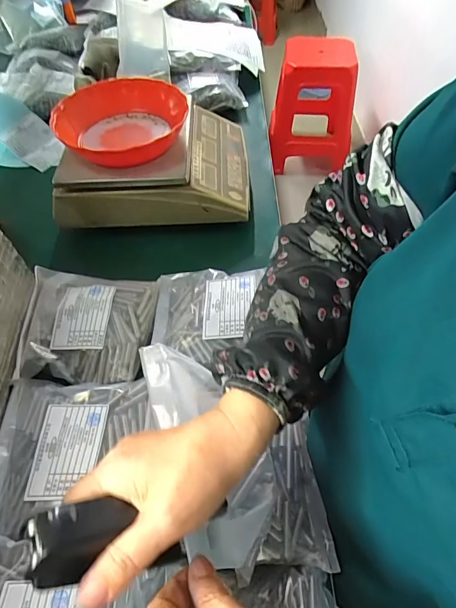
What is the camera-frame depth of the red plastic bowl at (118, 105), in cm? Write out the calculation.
Edge pixels: (49, 119), (186, 119)
Actual size parallel to the image plane ≈ 22.2 cm
Size in pixels = 186 − 49 = 137 px
Focal length ≈ 390 px
Depth = focal length × actual size / size in pixels = 390 × 22.2 / 137 = 63.2 cm
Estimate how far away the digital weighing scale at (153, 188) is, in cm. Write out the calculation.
Edge pixels: (52, 179), (249, 172)
Actual size parallel to the image plane ≈ 35.6 cm
Size in pixels = √((249 − 52)² + (179 − 172)²) = 197 px
Depth = focal length × actual size / size in pixels = 390 × 35.6 / 197 = 70.5 cm
